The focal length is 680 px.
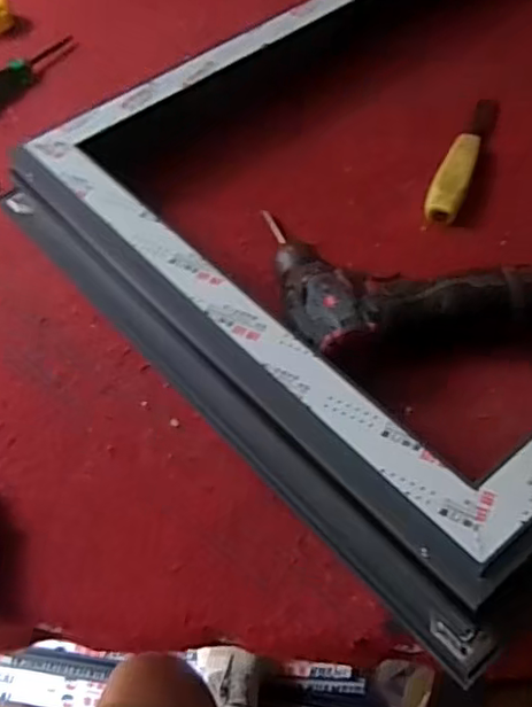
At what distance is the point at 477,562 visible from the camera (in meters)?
0.36

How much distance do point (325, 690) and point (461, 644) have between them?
0.76 meters

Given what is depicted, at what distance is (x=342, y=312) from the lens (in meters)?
0.48

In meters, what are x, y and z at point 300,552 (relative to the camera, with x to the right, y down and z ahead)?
(0.022, 0.130, 0.432)

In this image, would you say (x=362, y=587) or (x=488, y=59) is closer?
(x=362, y=587)

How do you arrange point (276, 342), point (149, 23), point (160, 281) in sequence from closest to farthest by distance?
point (276, 342), point (160, 281), point (149, 23)

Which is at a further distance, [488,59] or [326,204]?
[488,59]

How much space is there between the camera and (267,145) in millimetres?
676

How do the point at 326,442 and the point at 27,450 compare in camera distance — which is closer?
the point at 326,442

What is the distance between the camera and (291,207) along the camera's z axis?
63.6 centimetres

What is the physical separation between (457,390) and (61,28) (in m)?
0.69

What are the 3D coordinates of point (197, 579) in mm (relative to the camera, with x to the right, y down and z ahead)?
(-44, 145, 426)

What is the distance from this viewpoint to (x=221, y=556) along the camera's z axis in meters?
0.43

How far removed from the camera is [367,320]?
0.48 metres

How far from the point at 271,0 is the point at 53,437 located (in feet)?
2.11

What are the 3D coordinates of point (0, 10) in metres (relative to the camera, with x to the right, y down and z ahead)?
(-0.317, -0.406, 0.869)

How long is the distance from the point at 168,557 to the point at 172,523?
0.076 ft

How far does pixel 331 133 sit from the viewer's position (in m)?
0.69

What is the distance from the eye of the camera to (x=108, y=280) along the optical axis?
1.842 feet

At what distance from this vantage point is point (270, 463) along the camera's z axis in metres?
0.46

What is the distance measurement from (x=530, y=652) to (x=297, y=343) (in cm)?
24.6

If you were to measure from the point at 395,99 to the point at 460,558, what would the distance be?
505 mm

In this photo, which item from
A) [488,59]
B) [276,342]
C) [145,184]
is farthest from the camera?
[488,59]
